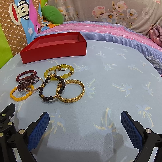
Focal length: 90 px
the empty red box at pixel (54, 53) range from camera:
0.282 m
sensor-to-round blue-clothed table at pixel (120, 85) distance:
0.193 m
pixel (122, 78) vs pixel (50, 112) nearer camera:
Pixel (50, 112)
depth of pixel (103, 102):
0.159 m
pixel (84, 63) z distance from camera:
0.262 m
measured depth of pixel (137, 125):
0.069 m
